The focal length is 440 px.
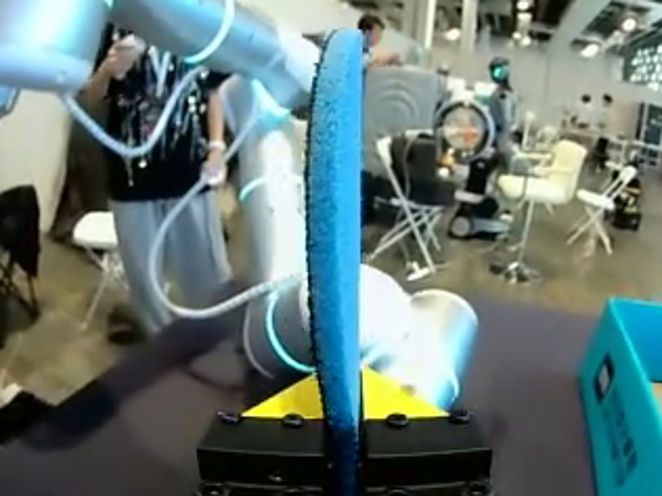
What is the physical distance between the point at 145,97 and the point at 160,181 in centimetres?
26.7

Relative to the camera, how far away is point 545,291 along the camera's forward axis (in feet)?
8.549

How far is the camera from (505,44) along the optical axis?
19.894 feet

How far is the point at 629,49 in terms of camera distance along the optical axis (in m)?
5.618

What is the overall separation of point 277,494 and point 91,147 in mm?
3136

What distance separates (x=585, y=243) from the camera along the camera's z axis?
3.508m

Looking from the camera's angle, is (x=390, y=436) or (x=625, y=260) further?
(x=625, y=260)

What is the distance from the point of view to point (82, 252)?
2.660 metres

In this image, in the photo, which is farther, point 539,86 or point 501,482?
point 539,86

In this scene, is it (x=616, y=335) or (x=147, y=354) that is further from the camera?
(x=147, y=354)

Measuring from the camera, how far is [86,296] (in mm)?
2166

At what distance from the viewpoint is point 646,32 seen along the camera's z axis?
17.661 feet

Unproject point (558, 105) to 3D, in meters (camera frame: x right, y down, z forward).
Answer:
(3.544, -2.168, 5.970)

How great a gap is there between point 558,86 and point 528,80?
0.492 m

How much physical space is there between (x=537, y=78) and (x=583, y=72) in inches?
31.31

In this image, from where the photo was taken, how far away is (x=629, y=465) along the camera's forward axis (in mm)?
333

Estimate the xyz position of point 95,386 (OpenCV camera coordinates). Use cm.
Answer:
(-31.3, 19.0, 51.0)

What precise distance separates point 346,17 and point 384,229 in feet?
12.234

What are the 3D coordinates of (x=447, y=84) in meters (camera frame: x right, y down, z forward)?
(0.904, -1.263, 3.185)

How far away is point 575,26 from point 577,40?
0.272 m

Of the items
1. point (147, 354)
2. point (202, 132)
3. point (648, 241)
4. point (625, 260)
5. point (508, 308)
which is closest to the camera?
point (147, 354)

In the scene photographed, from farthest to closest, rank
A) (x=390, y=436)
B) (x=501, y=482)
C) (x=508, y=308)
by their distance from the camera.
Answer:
(x=508, y=308) > (x=501, y=482) > (x=390, y=436)

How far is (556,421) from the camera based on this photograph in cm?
50.8
